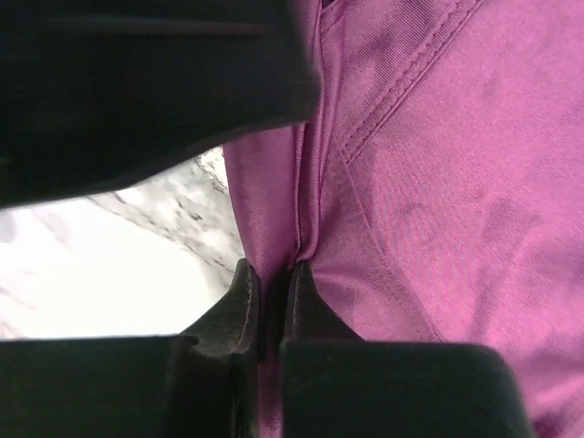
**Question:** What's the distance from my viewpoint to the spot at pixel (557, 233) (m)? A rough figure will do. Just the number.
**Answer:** 0.14

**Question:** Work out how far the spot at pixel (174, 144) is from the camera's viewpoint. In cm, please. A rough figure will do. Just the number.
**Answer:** 7

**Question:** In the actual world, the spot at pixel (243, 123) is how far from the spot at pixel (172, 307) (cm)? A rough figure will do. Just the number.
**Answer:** 11

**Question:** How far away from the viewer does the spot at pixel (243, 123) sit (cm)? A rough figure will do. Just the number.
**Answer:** 8

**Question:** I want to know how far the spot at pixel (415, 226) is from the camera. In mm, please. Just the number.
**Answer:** 140

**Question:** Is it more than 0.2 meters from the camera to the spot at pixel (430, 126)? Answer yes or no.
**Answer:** No.

